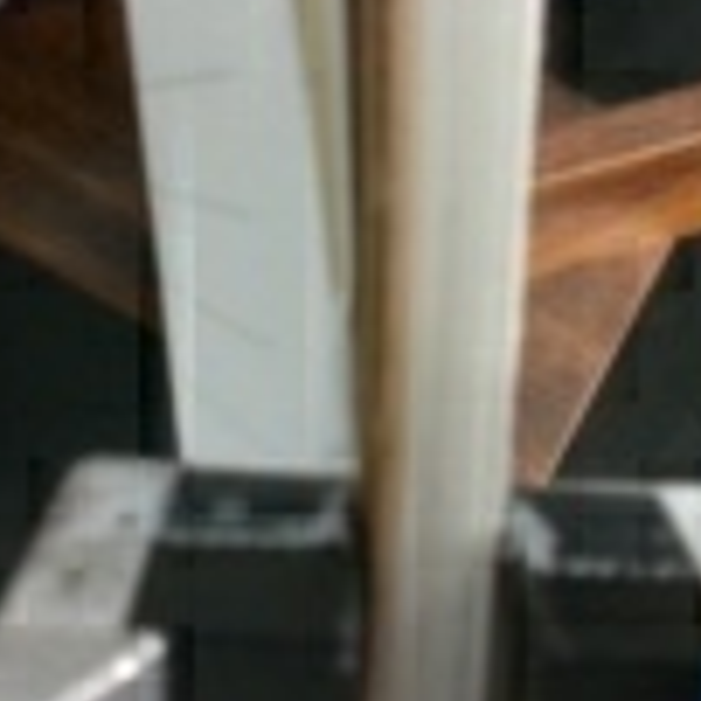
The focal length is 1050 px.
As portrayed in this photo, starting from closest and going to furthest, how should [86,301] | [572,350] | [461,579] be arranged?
[461,579], [572,350], [86,301]

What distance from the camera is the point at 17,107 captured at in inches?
16.48

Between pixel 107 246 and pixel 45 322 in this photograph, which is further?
pixel 45 322

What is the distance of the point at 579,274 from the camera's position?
0.396m

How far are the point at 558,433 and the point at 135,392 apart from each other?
0.222m

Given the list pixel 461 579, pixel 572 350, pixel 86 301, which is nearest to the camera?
pixel 461 579

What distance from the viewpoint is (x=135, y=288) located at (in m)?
0.401

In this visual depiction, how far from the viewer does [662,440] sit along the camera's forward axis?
0.618 meters

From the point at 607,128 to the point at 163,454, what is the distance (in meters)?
0.326

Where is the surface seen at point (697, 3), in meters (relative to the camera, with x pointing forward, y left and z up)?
(0.543, -0.174, 0.174)

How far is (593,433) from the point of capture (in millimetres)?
625

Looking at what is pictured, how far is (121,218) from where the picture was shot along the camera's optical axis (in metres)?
0.403

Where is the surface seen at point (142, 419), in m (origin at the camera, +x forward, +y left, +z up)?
(0.517, 0.102, -0.034)

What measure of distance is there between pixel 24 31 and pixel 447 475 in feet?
1.345

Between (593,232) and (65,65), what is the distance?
215 millimetres

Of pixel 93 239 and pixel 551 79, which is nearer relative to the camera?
pixel 93 239

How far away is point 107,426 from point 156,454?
0.028m

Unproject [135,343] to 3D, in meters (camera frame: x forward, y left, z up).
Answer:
(0.510, 0.104, 0.003)

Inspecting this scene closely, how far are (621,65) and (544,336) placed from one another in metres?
0.206

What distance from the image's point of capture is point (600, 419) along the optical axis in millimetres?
620

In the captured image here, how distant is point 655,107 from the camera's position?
24.5cm

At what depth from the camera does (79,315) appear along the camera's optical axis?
20.12 inches

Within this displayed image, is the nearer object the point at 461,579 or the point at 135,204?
the point at 461,579
